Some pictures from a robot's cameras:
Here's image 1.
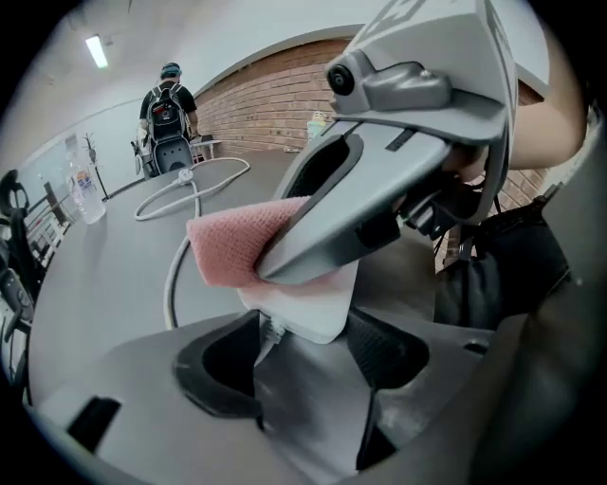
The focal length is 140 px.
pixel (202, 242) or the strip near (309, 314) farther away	strip near (309, 314)
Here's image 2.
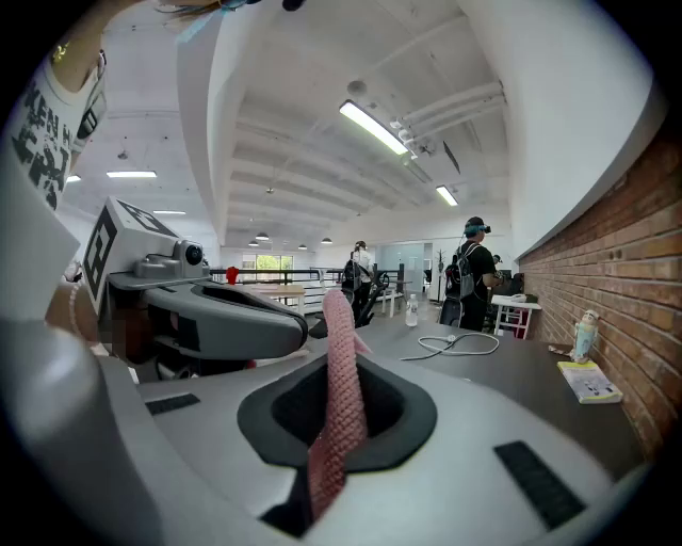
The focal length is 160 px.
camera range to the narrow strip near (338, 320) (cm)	10.1
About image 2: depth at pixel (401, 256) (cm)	603.6
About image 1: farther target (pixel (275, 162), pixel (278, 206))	pixel (275, 162)
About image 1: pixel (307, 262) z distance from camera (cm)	8.0
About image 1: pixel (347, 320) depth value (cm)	8.7
